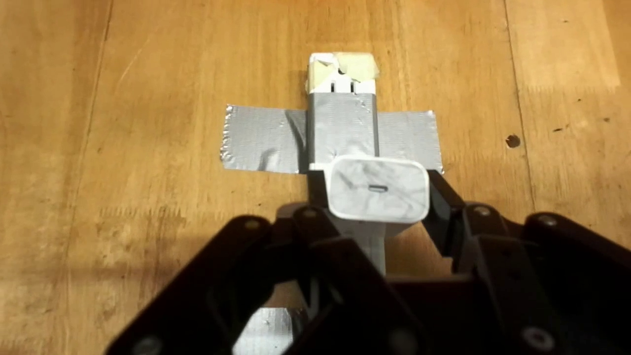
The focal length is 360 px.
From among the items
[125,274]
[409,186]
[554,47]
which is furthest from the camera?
[554,47]

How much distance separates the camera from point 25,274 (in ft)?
0.773

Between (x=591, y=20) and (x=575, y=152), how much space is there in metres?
0.118

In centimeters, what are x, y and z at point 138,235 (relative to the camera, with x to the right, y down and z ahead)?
(-11.9, 3.8, 24.3)

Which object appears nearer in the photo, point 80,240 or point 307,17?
point 80,240

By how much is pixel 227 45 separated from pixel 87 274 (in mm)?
191

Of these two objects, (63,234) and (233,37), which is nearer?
(63,234)

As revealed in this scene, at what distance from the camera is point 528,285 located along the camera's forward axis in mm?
80

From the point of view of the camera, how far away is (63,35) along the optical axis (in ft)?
0.932

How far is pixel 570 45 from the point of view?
0.937 ft

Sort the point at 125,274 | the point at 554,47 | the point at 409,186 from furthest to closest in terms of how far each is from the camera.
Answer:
the point at 554,47 > the point at 125,274 > the point at 409,186

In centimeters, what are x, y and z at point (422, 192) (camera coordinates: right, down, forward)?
(4.4, 0.6, 15.3)

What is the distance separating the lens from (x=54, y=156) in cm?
25.7

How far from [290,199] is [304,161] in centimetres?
2.9

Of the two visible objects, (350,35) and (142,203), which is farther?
(350,35)

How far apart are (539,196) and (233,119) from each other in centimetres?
22.4

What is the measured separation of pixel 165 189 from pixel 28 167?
3.91 inches

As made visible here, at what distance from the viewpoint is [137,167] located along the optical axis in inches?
10.07

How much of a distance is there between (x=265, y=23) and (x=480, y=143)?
190 millimetres

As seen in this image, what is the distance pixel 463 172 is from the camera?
0.845ft

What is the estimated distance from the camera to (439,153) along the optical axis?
10.26 inches

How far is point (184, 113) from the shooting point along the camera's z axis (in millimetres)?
267

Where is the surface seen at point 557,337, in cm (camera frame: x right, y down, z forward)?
(4.4, 2.9, 6.7)
